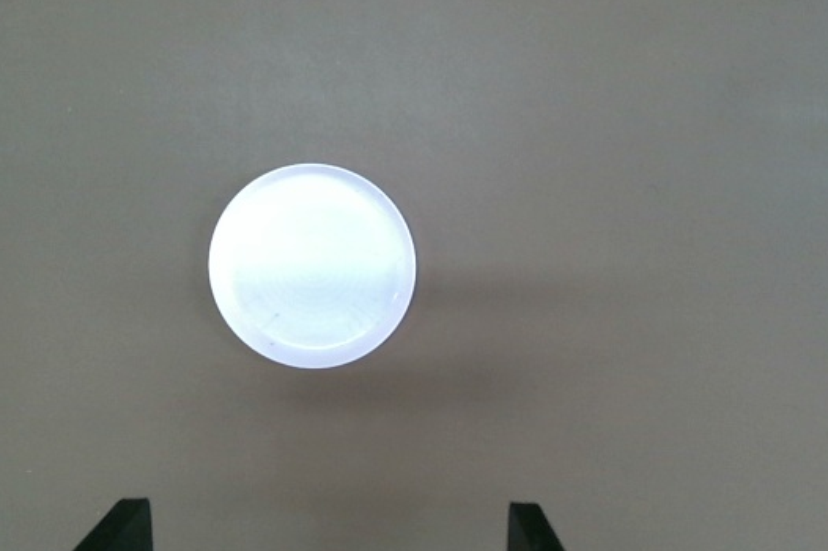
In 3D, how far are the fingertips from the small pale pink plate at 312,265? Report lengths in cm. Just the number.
40.7
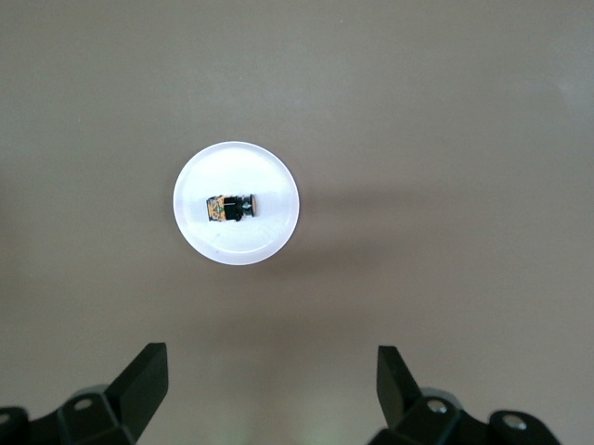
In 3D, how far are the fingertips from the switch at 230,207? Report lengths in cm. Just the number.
37.7
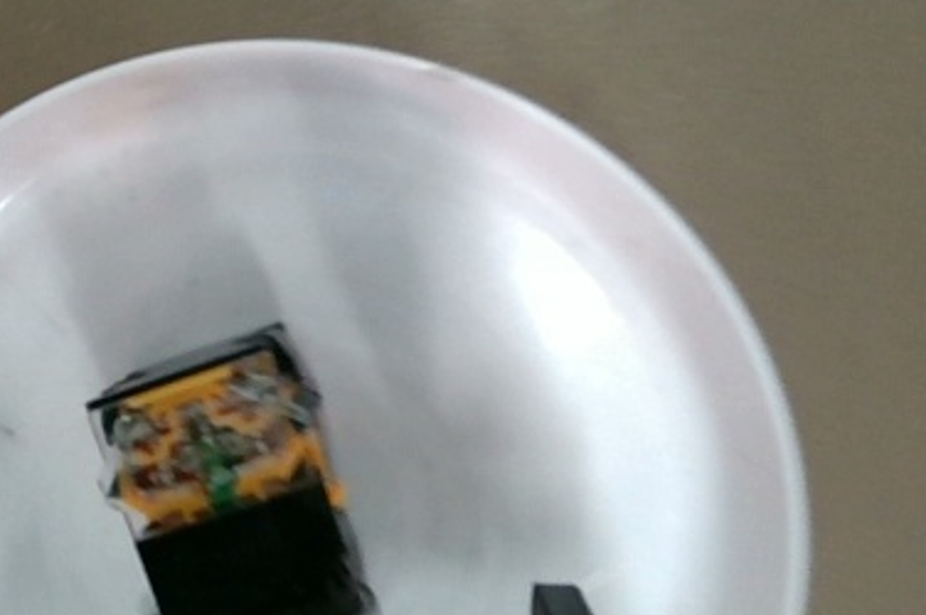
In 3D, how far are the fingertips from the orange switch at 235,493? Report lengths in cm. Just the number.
2.3
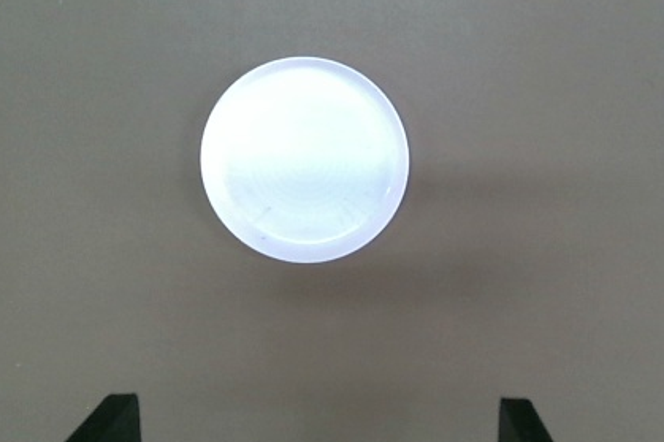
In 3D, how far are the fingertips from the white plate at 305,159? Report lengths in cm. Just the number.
40.7
